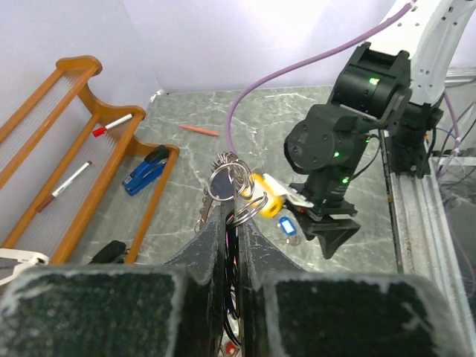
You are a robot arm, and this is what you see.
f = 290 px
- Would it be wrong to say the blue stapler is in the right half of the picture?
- Yes
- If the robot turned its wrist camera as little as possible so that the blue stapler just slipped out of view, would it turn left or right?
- Right
